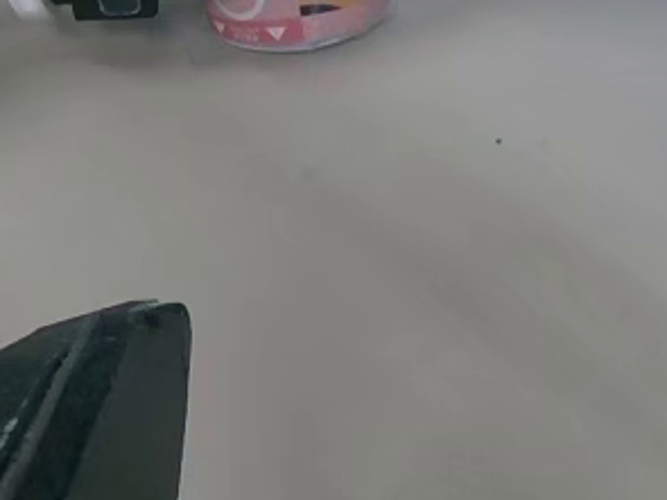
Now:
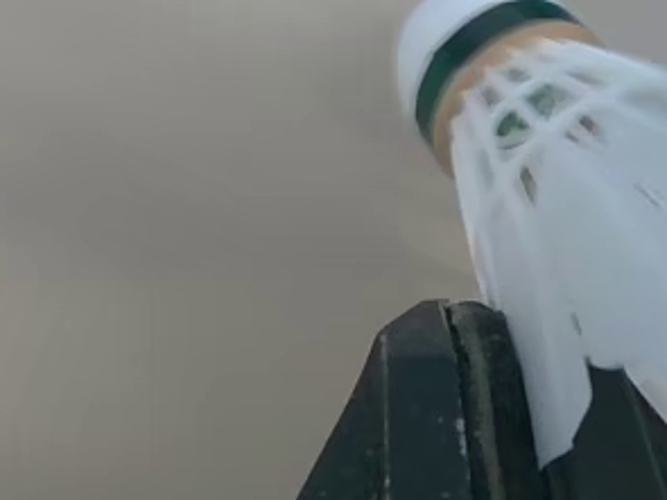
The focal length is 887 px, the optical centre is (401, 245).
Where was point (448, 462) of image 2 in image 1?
on the gripper
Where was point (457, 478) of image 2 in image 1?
on the gripper
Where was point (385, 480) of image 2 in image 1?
on the gripper
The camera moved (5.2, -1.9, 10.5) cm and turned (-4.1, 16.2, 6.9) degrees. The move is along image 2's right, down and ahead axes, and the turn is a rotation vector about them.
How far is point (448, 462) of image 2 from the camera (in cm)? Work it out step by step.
In image 1: it moves with the camera, so can't triangulate
Depth by eye ≈ 6.4 cm
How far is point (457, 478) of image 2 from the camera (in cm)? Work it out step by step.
In image 1: it moves with the camera, so can't triangulate
Depth by eye ≈ 6.3 cm
